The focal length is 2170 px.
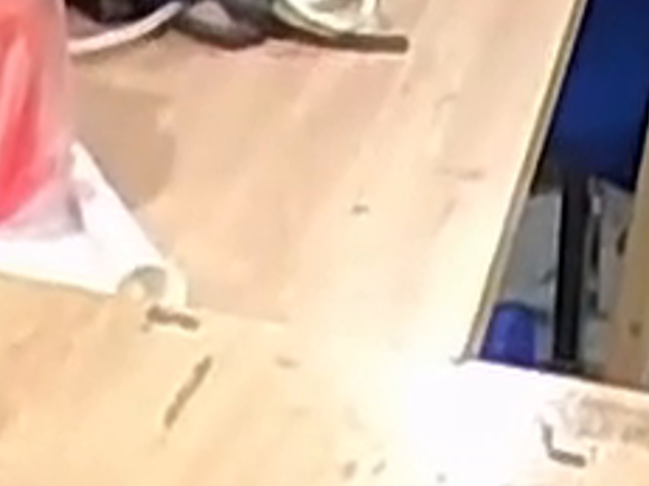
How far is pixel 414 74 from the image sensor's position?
1076mm

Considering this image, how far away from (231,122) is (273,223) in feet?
0.331

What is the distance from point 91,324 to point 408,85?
295mm

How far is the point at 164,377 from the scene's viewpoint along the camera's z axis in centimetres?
79.0

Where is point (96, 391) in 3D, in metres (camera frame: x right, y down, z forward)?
(-0.080, 0.052, 0.785)

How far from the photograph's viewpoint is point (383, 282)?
0.898 metres

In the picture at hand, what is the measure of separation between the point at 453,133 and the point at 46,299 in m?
0.262

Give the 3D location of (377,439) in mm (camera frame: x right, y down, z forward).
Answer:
(19, 68, 764)

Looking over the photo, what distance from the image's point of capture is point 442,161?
3.301 feet

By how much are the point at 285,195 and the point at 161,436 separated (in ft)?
0.741

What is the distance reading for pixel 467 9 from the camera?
44.44 inches

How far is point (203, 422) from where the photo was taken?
775 millimetres

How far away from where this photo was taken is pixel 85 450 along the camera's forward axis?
29.99 inches

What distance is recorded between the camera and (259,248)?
3.079 ft

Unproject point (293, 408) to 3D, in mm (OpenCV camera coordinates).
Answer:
(-11, 59, 783)

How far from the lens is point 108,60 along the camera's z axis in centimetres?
108.7

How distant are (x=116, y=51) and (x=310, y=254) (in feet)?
0.714
